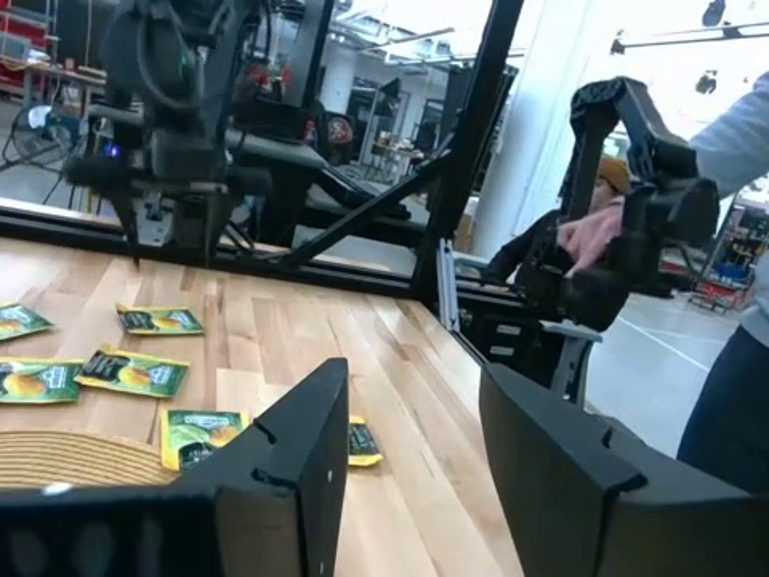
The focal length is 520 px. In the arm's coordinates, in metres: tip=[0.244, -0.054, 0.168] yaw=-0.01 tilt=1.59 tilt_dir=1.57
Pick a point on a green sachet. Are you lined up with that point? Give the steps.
Green sachet: at (2, 379)
Going straight down, the gripper lands: below the picture
Gap right in the picture ≈ -0.248 m
Gap up in the picture ≈ 0.247 m
Picture right, in the arm's axes = (cos(yaw), sin(yaw)) = (cos(-0.01), sin(-0.01)) = (1.000, -0.010)
Picture up, in the arm's axes = (-sin(yaw), cos(yaw)) = (0.010, 1.000)
Move = gap right × picture right + gap up × picture up = -0.248 × (1.000, -0.010) + 0.247 × (0.010, 1.000) = (-0.246, 0.249) m
Goal = tip + move = (0.244, -0.054) + (-0.246, 0.249) = (-0.002, 0.195) m
Length of the move = √((-0.246)² + 0.249²) = 0.350 m
Lined up (within 0.02 m)? 0.350 ≥ 0.02, so no
